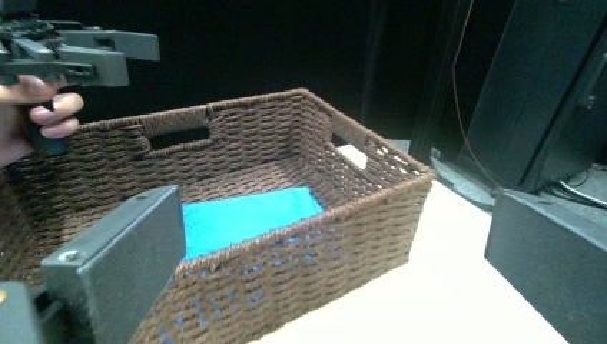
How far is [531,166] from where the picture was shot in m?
1.385

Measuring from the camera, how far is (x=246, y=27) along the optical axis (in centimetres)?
100.4

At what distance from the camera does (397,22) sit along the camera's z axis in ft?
4.152

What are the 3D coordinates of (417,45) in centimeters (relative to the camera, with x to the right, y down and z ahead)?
(50.1, -55.7, 136.4)

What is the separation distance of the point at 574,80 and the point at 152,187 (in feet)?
4.862

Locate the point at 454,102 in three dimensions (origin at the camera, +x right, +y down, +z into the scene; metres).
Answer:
(0.696, -0.319, 1.427)

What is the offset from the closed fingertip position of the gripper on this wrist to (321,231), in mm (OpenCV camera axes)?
(6, 41, 138)

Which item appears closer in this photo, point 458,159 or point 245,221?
point 245,221

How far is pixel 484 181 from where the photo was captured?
155.6 centimetres

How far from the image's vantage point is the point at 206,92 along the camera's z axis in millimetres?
1047

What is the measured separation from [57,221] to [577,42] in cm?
159.1

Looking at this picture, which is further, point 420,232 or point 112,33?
point 420,232

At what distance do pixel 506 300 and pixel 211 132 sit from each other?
40.4 cm

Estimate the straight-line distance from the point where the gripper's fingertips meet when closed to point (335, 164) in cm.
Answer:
32.8

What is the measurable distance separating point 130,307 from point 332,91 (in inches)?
50.76

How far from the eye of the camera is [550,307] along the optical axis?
72 millimetres

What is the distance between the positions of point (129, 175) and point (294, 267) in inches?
11.02

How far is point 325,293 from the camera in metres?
0.297

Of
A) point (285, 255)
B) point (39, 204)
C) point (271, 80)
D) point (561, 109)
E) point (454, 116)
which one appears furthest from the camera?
point (454, 116)

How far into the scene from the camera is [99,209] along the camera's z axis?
40.5cm

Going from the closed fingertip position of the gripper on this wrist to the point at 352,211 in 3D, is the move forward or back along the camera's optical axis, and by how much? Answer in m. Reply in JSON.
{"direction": "forward", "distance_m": 0.141}

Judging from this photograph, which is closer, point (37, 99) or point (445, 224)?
point (37, 99)

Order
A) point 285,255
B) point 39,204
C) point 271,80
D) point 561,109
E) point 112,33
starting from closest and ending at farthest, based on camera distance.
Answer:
point 285,255 → point 112,33 → point 39,204 → point 271,80 → point 561,109

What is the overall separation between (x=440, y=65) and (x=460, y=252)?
119.0cm

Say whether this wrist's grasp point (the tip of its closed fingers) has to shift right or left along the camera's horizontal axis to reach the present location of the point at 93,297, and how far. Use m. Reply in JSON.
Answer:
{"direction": "left", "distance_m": 0.046}

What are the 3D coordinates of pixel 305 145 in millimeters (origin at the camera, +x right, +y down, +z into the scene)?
(4, -42, 501)

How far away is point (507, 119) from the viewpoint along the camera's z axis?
55.28 inches
